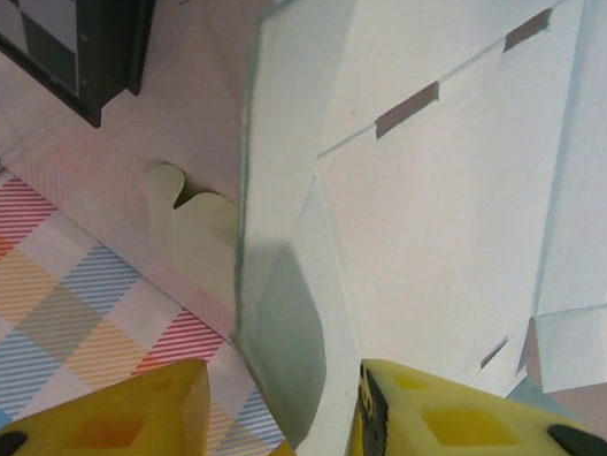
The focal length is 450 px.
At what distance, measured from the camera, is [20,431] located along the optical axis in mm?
63

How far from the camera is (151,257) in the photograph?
1.928 feet

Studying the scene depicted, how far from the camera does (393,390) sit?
77 millimetres

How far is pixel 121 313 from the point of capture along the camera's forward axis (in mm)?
700

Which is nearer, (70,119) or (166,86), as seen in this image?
(166,86)

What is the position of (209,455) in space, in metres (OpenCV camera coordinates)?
(-0.143, 0.345, 0.687)

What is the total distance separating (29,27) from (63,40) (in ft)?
0.09

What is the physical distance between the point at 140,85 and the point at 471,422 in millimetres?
305

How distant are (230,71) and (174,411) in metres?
0.22

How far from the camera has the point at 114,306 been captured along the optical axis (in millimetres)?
699

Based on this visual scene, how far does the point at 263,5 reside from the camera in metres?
0.21

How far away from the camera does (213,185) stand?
14.22 inches

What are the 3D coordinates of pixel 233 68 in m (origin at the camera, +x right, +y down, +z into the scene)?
(-0.039, -0.090, 0.250)

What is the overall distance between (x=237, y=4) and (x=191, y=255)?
0.903ft

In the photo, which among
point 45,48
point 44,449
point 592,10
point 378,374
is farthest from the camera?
point 45,48

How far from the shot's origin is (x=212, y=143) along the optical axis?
0.32 metres

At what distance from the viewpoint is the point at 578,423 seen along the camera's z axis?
33.5 cm

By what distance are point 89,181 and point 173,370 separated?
0.48m

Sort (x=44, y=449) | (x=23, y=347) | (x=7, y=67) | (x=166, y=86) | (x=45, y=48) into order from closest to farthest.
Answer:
(x=44, y=449) < (x=45, y=48) < (x=166, y=86) < (x=7, y=67) < (x=23, y=347)

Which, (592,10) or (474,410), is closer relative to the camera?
(474,410)

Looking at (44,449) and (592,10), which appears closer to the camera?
(44,449)

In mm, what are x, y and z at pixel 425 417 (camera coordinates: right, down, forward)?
(19, 29, 71)
